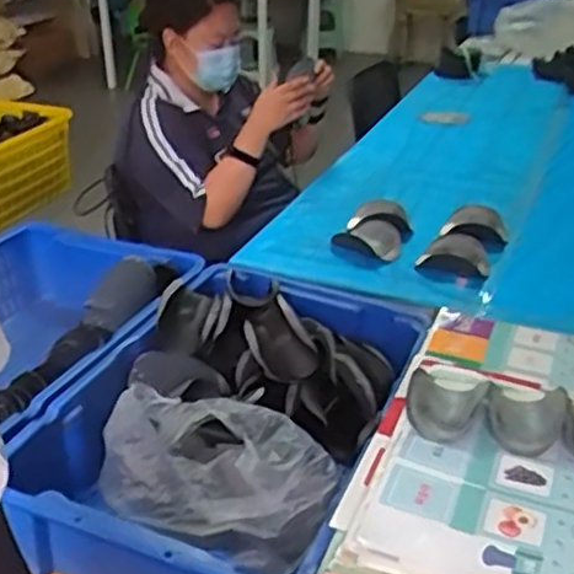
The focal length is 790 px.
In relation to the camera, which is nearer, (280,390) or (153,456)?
(153,456)

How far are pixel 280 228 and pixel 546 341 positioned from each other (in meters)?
0.683

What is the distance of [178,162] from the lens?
1.880 meters

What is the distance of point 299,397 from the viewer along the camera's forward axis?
126.7cm

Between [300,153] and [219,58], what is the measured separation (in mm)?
376

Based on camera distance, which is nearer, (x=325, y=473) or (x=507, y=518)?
(x=507, y=518)

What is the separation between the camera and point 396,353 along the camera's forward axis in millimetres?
1375

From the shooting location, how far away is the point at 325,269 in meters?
1.575

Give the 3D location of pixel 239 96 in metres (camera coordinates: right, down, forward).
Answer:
(-0.128, -0.509, 2.131)

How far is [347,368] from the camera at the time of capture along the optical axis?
1.312 metres

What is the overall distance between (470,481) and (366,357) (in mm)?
399

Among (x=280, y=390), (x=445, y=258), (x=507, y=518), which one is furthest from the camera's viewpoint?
(x=445, y=258)

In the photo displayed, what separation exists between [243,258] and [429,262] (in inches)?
14.74

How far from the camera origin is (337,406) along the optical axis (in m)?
1.310

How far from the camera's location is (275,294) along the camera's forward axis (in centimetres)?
140.0

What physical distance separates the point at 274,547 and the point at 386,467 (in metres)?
0.188

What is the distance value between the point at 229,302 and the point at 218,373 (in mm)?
134

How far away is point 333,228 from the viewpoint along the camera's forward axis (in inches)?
67.56

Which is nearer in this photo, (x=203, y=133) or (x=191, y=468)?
(x=191, y=468)

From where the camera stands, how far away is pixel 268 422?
1.101 meters

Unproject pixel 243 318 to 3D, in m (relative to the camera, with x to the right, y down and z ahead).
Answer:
(-0.074, 0.055, 1.350)

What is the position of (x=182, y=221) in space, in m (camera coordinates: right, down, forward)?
(-0.247, -0.154, 1.878)

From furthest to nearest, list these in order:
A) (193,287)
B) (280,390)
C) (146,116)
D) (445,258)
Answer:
(146,116) > (445,258) > (193,287) > (280,390)
